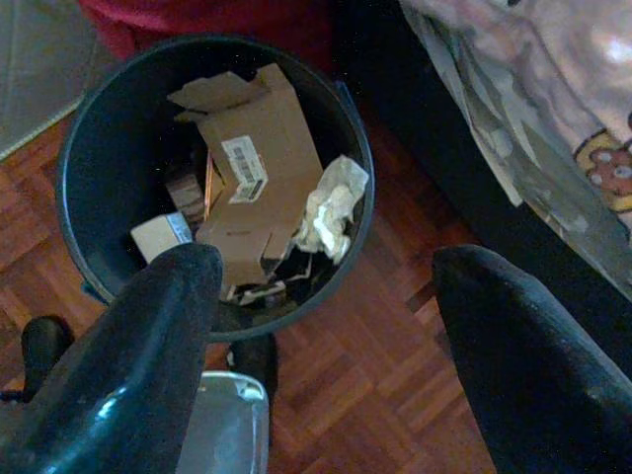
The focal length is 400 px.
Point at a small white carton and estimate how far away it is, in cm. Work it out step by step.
Position in the image: (160, 233)
Opposite edges: (137, 247), (186, 222)
Span in the image = √((186 - 137)² + (247 - 222)²) = 55 px
Actual span ≈ 5.9 cm
Distance from the camera = focal length · actual span / span in the image = 400 · 5.9 / 55 = 42.9 cm
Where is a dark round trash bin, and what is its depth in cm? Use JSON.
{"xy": [83, 149], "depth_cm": 37.7}
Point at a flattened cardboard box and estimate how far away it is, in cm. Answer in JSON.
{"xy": [253, 189], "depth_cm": 50.0}
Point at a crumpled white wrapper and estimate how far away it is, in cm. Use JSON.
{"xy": [332, 207], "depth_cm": 39.8}
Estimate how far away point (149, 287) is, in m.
0.072
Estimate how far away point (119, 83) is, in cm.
38.9
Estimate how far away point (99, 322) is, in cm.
6.5
